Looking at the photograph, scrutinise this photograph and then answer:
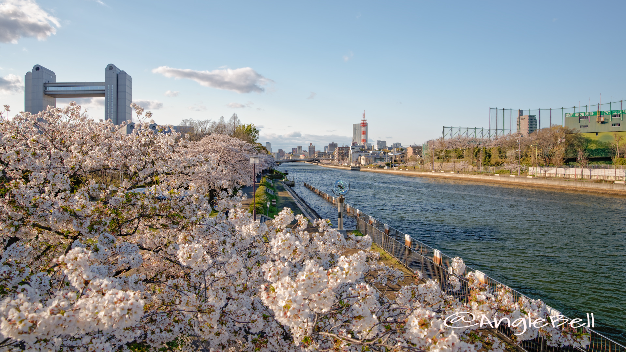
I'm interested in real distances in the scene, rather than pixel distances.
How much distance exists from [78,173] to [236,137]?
4437cm

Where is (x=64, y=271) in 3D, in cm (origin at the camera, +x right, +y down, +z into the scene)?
(-274, 104, 339)

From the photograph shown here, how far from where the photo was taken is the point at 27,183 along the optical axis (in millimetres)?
5816

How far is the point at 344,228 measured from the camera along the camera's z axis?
22625mm

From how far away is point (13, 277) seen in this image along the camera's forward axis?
405 centimetres

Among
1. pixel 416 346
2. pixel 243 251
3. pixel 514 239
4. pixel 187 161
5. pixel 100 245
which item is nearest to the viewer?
pixel 416 346

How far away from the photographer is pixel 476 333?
15.4 ft

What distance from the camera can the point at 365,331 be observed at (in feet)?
13.4

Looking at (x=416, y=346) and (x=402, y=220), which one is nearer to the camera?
(x=416, y=346)

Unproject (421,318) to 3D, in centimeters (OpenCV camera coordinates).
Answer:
(118, 157, 338)

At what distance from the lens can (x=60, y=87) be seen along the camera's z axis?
35.7 meters

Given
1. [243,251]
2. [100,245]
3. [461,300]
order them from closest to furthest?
[100,245] → [243,251] → [461,300]

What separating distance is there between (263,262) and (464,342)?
3588mm

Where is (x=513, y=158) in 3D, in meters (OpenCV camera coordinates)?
(48.43, -4.30, 74.69)

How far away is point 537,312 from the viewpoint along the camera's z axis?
5043 mm

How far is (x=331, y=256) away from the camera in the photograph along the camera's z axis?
7227 mm

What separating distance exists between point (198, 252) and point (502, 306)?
478cm

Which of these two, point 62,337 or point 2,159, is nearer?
point 62,337

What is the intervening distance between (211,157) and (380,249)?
10.6 m

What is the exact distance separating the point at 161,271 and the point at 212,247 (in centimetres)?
128

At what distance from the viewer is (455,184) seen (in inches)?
2525

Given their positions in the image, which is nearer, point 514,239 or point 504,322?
point 504,322

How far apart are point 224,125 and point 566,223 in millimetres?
48375
